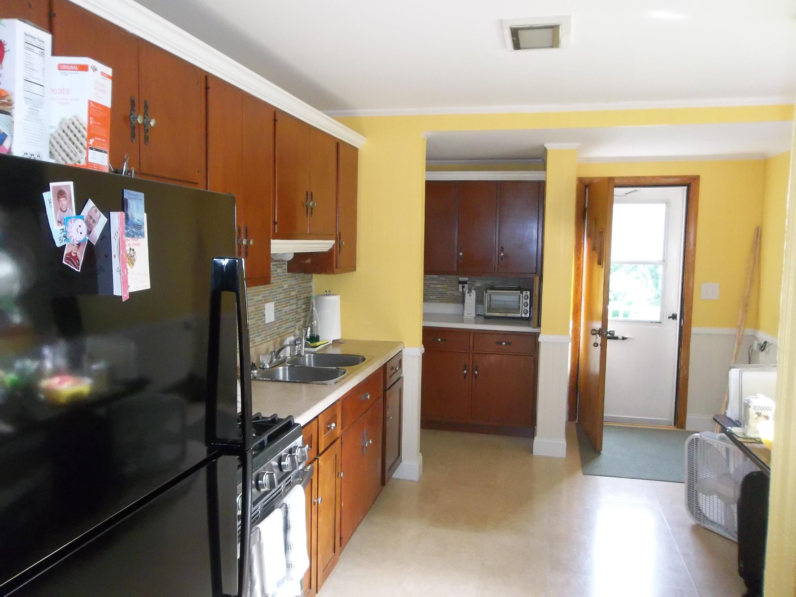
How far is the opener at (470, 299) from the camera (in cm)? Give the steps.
Opposite edges: (469, 284), (469, 319)
Physical size ≈ 30.7 cm
Size in the image = 319 − 284 = 35 px
Focal length ≈ 620 px
Distance from the camera = focal length × physical size / size in the image = 620 × 30.7 / 35 = 543.8 cm
